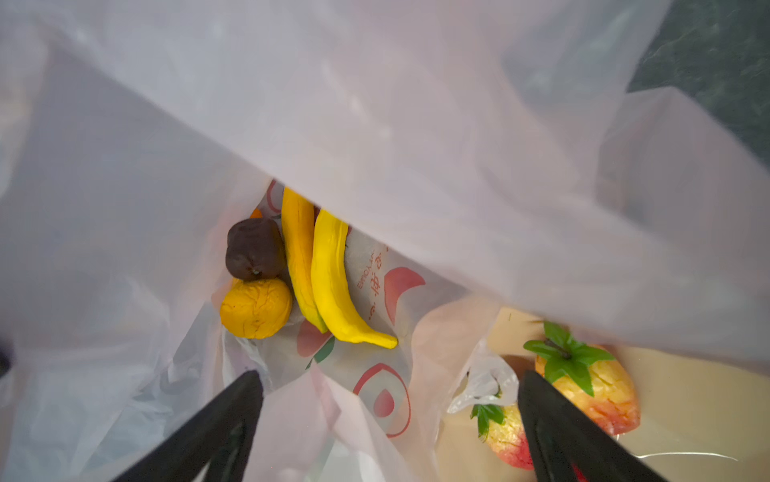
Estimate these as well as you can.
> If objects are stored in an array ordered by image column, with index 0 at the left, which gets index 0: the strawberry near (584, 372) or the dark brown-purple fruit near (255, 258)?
the dark brown-purple fruit
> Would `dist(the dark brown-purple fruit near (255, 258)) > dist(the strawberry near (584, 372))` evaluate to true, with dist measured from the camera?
yes
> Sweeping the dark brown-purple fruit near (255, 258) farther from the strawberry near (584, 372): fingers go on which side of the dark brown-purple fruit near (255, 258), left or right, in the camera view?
right
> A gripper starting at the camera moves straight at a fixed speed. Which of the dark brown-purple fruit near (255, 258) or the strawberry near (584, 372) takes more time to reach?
the dark brown-purple fruit
